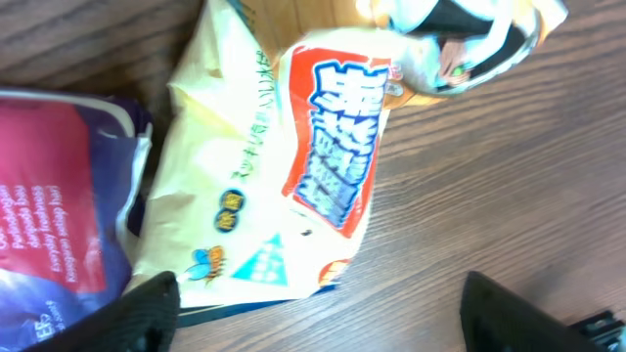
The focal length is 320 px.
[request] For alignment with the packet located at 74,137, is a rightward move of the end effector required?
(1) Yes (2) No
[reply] (2) No
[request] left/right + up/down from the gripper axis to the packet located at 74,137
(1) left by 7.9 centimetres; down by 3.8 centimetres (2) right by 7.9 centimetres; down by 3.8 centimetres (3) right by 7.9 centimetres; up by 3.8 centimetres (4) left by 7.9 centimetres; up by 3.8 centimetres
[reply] (4) left by 7.9 centimetres; up by 3.8 centimetres
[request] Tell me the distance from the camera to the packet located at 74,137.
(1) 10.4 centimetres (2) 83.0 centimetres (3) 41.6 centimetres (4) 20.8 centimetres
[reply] (1) 10.4 centimetres
